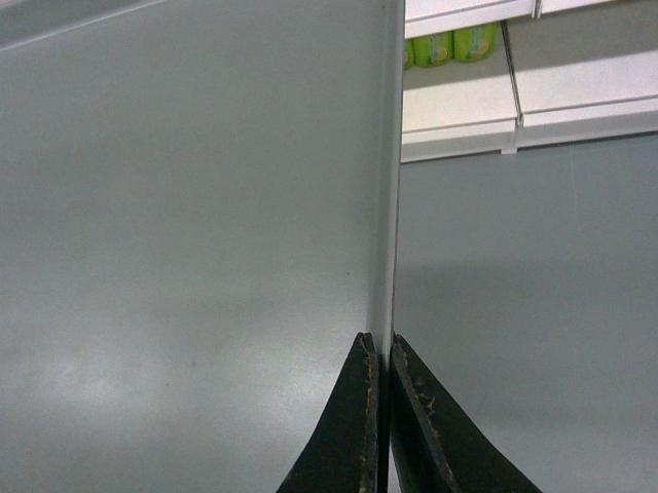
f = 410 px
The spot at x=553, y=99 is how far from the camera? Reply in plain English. Approximately 0.950 metres.
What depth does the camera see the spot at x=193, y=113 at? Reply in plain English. 0.156 metres, roughly.
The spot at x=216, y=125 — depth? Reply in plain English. Roughly 0.149 metres.
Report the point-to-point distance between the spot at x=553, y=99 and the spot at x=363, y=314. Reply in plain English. Estimated: 1.048 metres.
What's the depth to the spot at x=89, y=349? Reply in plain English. Its depth is about 0.132 metres.
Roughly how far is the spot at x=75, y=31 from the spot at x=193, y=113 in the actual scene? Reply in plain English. Around 0.109 metres, point to point.
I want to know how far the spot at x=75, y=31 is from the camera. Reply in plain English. Approximately 0.206 metres.
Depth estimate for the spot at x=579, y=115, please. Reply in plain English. Approximately 0.943 metres.
